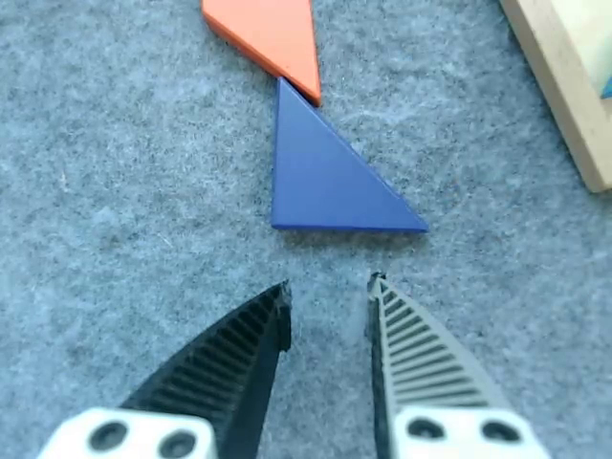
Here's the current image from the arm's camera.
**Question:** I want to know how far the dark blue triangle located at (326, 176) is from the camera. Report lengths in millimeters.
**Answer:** 124 millimeters

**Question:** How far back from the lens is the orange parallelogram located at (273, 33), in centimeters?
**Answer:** 13.4 centimeters

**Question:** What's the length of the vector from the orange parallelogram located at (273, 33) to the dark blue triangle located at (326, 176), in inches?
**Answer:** 1.9 inches

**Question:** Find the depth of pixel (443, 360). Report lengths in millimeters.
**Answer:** 89 millimeters

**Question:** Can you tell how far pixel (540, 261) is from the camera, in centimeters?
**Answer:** 13.0 centimeters

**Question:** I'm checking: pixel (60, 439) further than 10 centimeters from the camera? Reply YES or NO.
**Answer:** NO

